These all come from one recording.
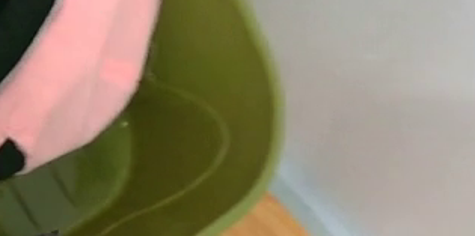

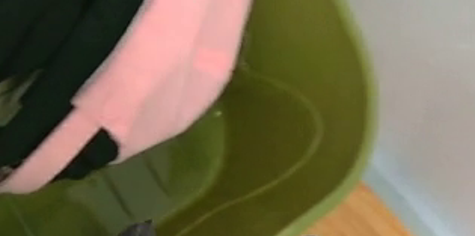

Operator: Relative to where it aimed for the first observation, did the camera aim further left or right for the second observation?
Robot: Left
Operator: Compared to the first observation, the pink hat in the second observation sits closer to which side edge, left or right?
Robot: Right
